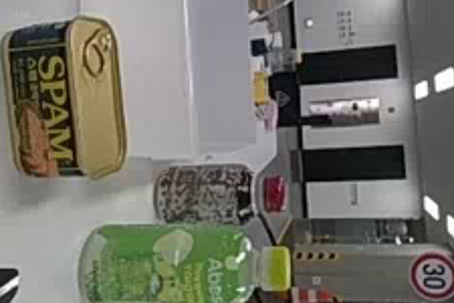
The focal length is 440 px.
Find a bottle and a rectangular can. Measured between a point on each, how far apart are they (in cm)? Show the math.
Bottle: pixel (166, 267), depth ~ 31.6 cm
Rectangular can: pixel (59, 57), depth ~ 26.1 cm
Difference in the image plane ~ 15.6 cm
Depth difference = 31.6 - 26.1 = 5.5 cm
Distance = sqrt(difference in the image plane**2 + depth difference**2) = sqrt(15.6**2 + 5.5**2) = 16.5 cm
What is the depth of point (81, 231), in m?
0.340
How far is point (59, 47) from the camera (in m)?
0.261
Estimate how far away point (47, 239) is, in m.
0.300
